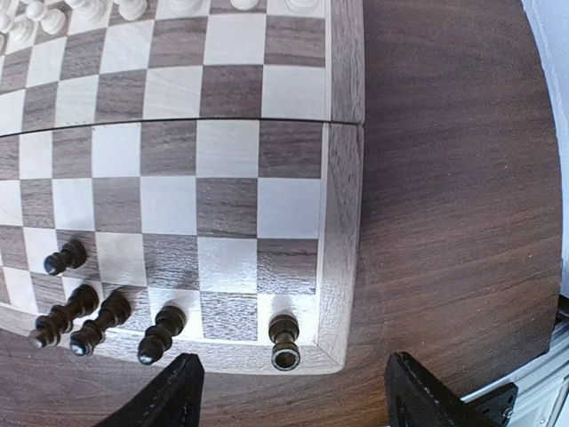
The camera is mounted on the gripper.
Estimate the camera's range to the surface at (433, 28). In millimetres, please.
163
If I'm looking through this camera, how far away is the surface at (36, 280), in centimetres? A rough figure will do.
14
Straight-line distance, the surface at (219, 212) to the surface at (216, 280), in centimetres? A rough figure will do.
4
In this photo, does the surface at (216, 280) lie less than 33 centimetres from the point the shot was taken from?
yes
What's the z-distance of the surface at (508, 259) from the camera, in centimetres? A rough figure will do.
19
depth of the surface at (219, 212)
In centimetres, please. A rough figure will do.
15
